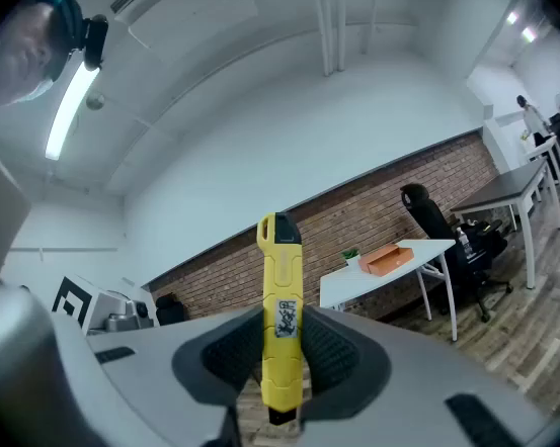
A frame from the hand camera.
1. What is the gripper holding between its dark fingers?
It is holding a long yellow tool with a black tip that looks like a utility knife.
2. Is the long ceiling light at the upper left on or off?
On
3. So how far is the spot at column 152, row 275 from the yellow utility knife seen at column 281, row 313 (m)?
Roughly 2.64 m in a straight line.
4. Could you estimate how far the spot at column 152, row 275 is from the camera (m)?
It's roughly 1.81 m from the lens.
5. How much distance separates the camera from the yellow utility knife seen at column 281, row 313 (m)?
It's 0.10 m away.
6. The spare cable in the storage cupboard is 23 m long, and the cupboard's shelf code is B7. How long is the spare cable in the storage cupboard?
The spare cable is 23 m long.
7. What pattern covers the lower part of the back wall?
Brown brickwork
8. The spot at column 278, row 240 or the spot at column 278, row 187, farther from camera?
The spot at column 278, row 187 is deeper.
